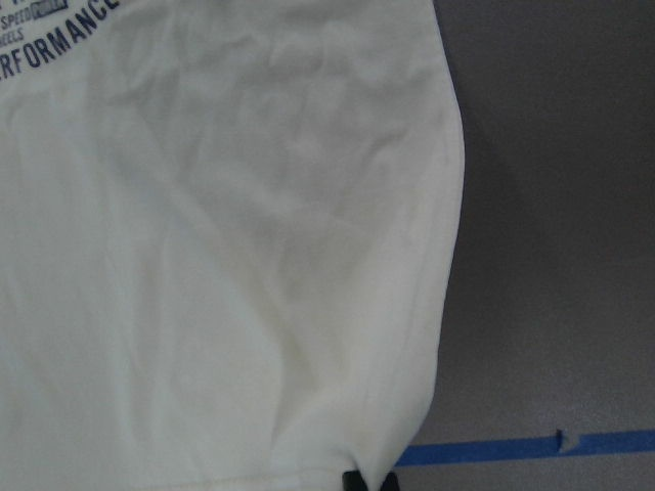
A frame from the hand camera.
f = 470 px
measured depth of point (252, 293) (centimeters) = 21.7
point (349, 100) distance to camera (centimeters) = 19.6
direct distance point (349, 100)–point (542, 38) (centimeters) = 7.8
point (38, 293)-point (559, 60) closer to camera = point (559, 60)
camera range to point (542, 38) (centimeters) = 18.3
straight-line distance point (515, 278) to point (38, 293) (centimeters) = 22.6
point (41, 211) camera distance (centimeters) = 22.6
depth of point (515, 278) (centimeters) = 20.0
